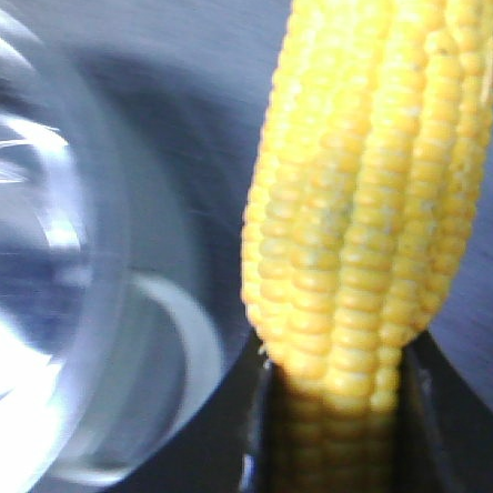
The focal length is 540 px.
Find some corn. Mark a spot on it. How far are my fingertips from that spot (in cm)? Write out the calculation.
Where the fingertips would meet: at (324, 362), depth ≈ 11.7 cm
Corn: at (360, 210), depth ≈ 9.0 cm
Forward = object depth − fingertip depth = 9.0 − 11.7 = -2.7 cm
Right of the fingertips ≈ 0.6 cm
Down from the fingertips ≈ -3.3 cm
Straight-line distance = √(forward² + right² + down²) = √((-2.7)² + 0.6² + (-3.3)²) = 4.3 cm
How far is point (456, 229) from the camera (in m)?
0.10
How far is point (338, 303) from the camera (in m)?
0.09
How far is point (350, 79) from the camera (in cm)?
9.1
